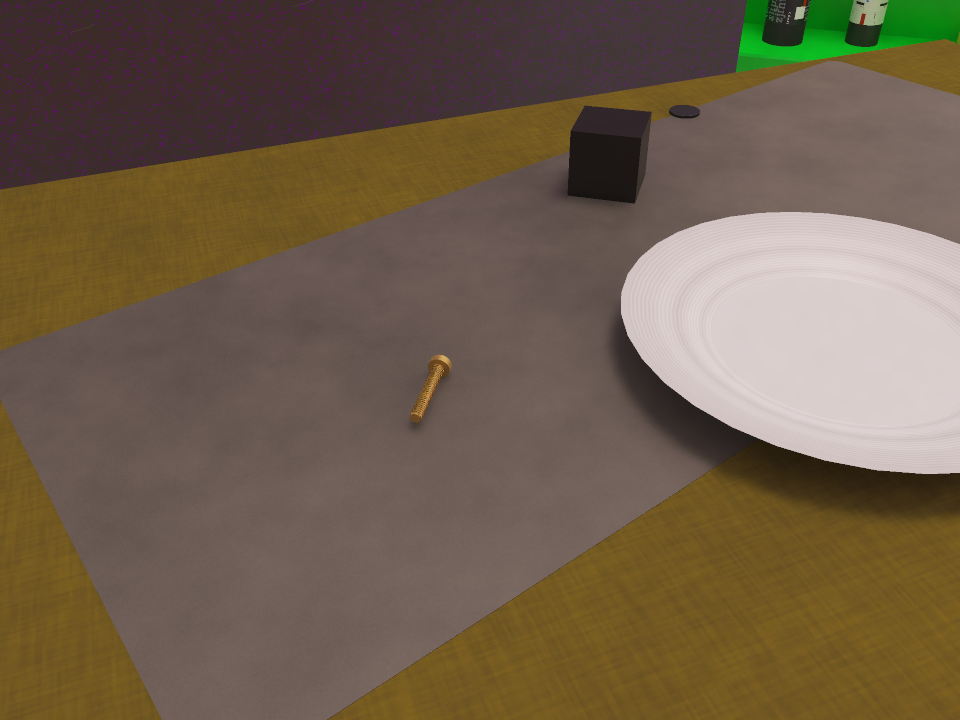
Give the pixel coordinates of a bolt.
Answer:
(437,372)

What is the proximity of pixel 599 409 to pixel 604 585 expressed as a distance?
0.286 ft

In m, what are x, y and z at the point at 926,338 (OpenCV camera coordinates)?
(0.193, -0.009, 0.376)

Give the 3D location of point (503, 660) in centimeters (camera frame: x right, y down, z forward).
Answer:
(0.7, 8.9, 25.8)

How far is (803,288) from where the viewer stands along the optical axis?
41.0 centimetres

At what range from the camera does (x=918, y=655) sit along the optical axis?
0.844 feet

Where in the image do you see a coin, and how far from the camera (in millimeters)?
(684,111), 593 millimeters

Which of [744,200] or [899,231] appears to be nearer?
[899,231]

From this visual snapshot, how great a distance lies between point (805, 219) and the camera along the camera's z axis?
43.7 cm

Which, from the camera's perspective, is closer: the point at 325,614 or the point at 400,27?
the point at 325,614

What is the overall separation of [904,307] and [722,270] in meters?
0.082

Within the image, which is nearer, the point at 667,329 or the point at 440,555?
the point at 440,555

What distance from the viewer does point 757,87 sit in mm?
633

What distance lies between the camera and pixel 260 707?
0.247 metres

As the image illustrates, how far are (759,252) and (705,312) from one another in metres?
0.056

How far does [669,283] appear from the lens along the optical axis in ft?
1.307

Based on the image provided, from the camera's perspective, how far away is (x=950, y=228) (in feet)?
1.514

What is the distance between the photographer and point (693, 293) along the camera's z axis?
0.398 m

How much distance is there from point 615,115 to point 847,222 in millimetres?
140
